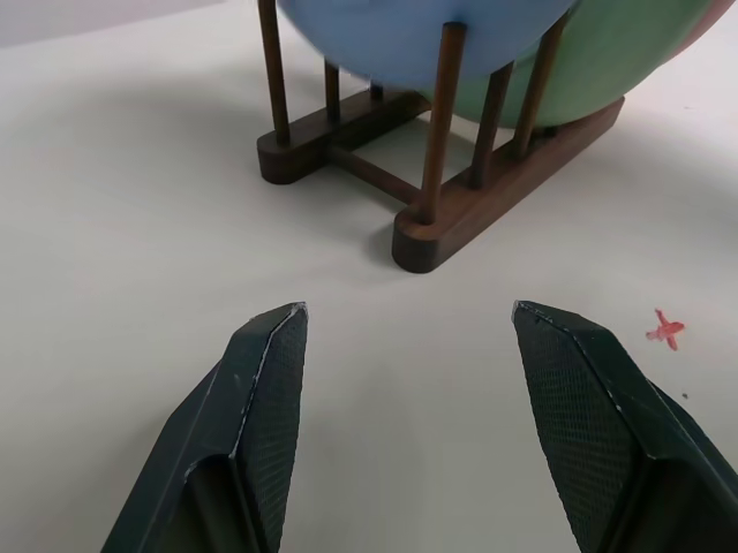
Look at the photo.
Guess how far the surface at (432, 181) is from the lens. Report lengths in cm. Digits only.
18.8
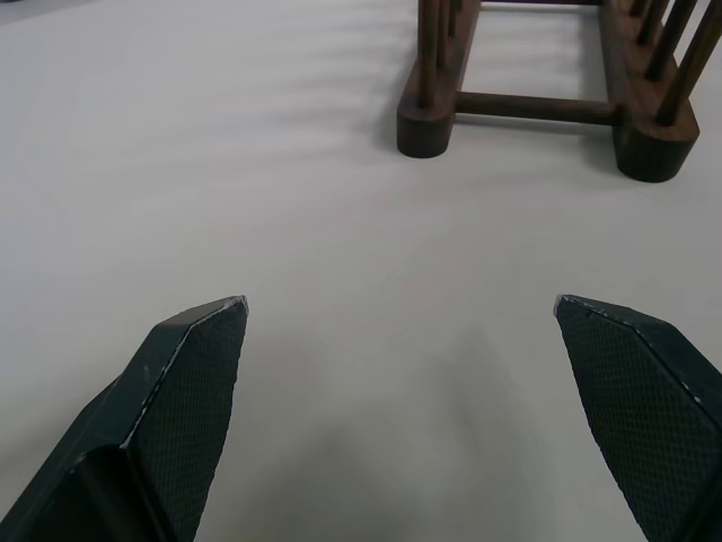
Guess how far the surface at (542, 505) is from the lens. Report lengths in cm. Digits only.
10.2
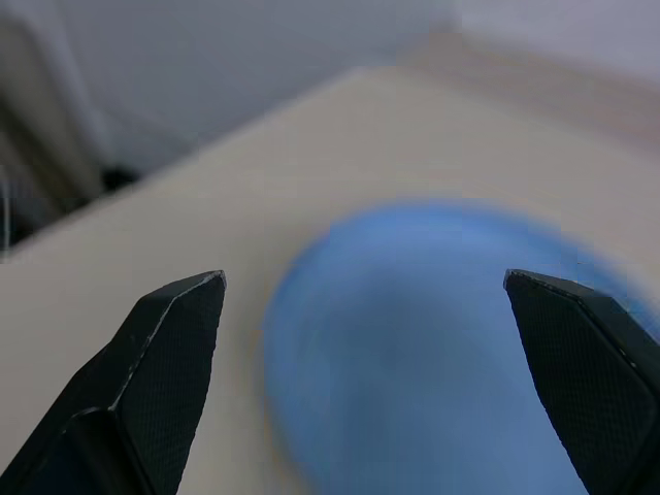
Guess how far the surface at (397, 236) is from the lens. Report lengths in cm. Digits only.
25.1
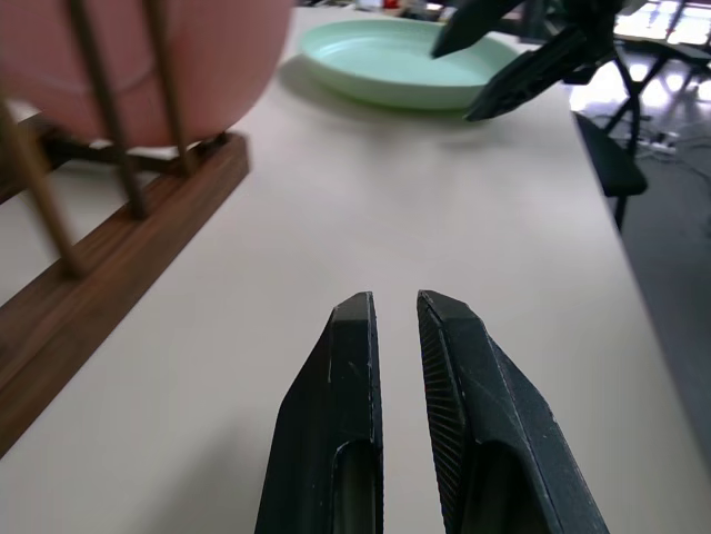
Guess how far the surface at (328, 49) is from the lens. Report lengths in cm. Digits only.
42.5
